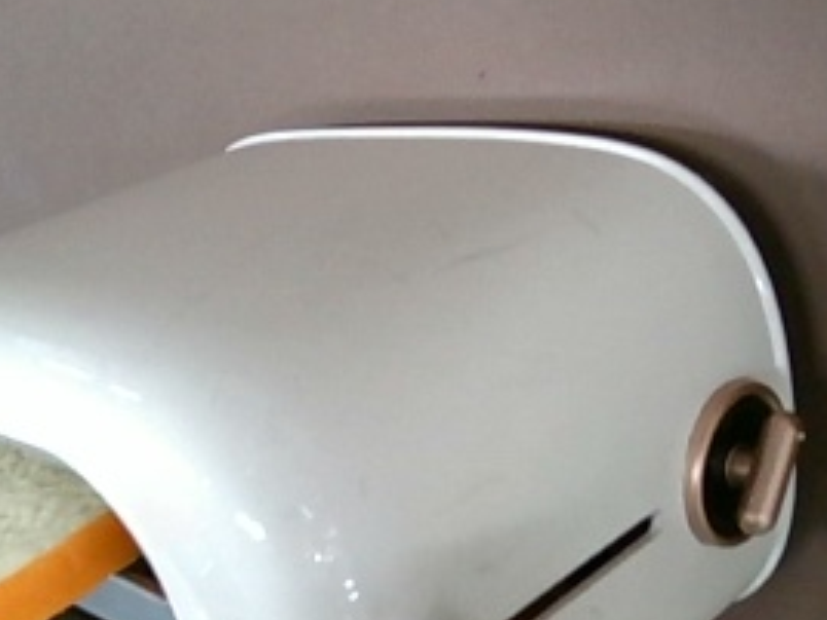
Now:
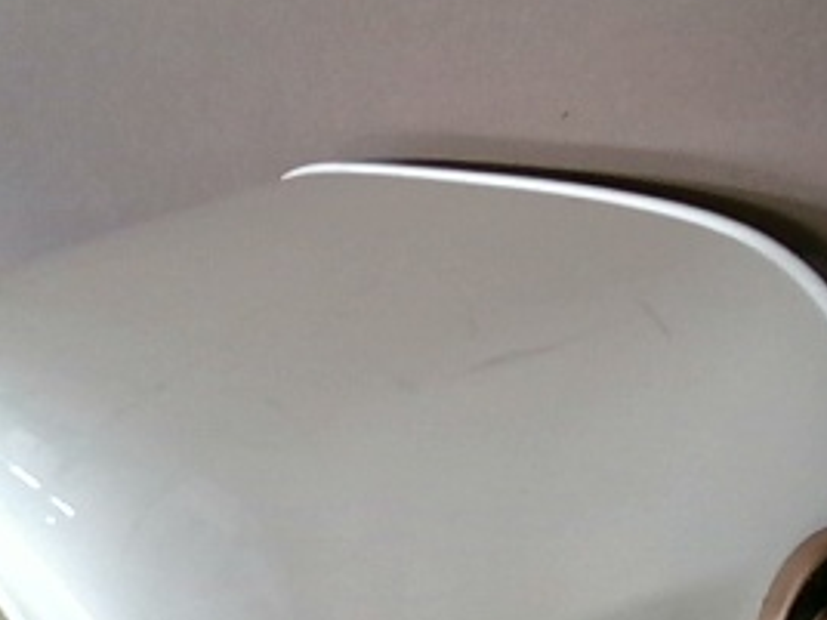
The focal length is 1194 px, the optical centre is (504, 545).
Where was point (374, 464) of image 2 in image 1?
[387, 338]
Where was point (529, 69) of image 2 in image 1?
[446, 38]
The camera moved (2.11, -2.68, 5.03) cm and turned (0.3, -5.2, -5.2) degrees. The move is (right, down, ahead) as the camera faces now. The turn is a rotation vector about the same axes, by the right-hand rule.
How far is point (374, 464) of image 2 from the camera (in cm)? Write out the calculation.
Match in image 1: (387, 338)
Lens distortion: small
Without the rotation = (387, 338) rotated by (-0.3, 5.2, 5.2) degrees = (514, 340)
Disparity in x = 514 - 374 = 140 px
Pixels from centre = 514 - 504 = 10 px
Depth = (focal length * move right - pixels from centre * move ahead) / disparity = (1194 * 2.11 - 10 * 5.03) / 140 = (2519.34 - 50.3) / 140 = 2469.04 / 140 = 17.6 cm
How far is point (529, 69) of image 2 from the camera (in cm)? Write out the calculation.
Match in image 1: (446, 38)
Lens distortion: small
Without the rotation = (446, 38) rotated by (-0.3, 5.2, 5.2) degrees = (600, 46)
Disparity in x = 600 - 529 = 71 px
Pixels from centre = 600 - 504 = 96 px
Depth = (focal length * move right - pixels from centre * move ahead) / disparity = (1194 * 2.11 - 96 * 5.03) / 71 = (2519.34 - 482.88) / 71 = 2036.46 / 71 = 28.7 cm
